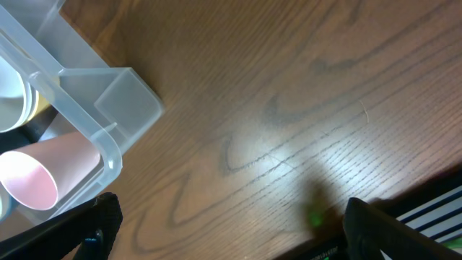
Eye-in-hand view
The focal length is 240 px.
Prompt: Would panning the wrist camera slightly right bring the cup nearer the image centre?
a: no
b: yes
Response: a

Prompt: Would a small pan to the left move the cup closer to the edge of the picture?
a: yes
b: no
Response: b

Prompt: If I flick the container at x=103, y=98 sideways toward whichever left-or-right border of the image is closest, does it go right or left?
a: right
b: left
Response: b

